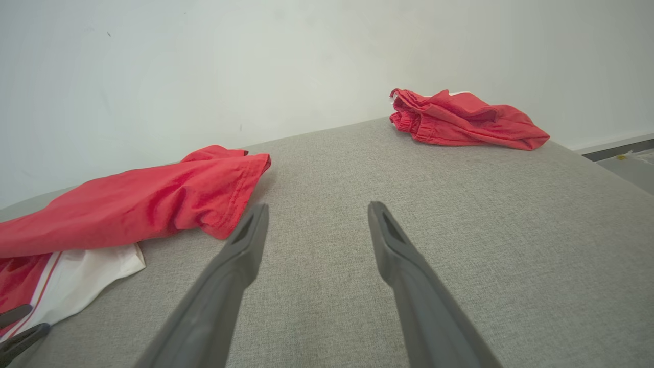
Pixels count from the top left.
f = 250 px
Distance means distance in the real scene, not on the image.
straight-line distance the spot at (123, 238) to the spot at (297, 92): 46.4 cm
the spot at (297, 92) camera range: 57.0 cm
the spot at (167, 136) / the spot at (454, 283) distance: 67.0 cm
